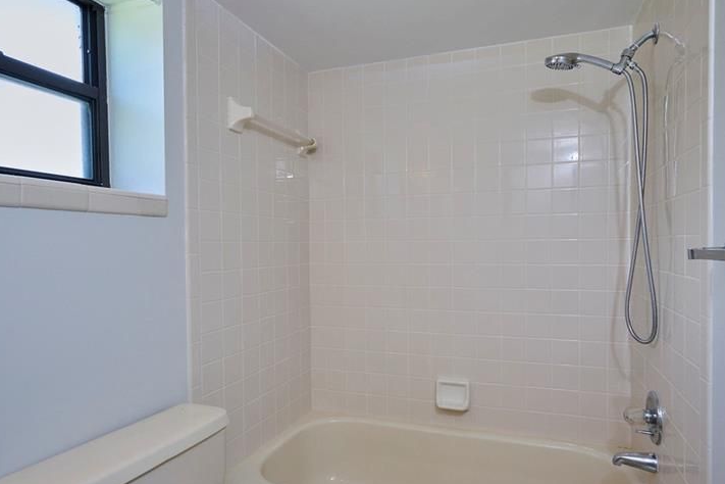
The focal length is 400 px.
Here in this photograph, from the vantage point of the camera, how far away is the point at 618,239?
65.3 inches

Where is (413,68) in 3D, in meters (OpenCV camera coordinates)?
(0.27, -0.86, 2.01)

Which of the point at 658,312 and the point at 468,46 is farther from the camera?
the point at 468,46

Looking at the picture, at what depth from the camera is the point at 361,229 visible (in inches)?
83.6

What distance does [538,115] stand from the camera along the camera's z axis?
178cm

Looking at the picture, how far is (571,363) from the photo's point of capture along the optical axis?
5.68 ft

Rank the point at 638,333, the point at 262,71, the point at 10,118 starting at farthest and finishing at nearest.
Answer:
1. the point at 262,71
2. the point at 638,333
3. the point at 10,118

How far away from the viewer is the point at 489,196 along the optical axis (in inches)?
73.7

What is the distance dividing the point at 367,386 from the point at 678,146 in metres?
1.69

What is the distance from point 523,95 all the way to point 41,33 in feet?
5.74

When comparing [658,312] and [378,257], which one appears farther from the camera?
[378,257]

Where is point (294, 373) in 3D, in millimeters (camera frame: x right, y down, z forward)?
(-331, 660, 2055)

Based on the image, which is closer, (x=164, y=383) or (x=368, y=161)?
(x=164, y=383)

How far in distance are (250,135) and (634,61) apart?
158 cm

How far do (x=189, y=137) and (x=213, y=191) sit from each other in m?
0.21

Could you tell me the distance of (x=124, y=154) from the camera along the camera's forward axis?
141 cm

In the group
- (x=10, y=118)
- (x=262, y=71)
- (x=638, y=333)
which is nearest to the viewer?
(x=10, y=118)

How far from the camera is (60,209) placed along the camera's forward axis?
1.09 meters

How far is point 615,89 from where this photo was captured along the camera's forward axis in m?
1.65

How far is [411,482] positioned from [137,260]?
5.18 ft

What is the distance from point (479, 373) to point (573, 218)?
0.85m

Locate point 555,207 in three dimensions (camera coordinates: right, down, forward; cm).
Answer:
(88, -15, 176)

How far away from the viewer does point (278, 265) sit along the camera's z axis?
76.7 inches
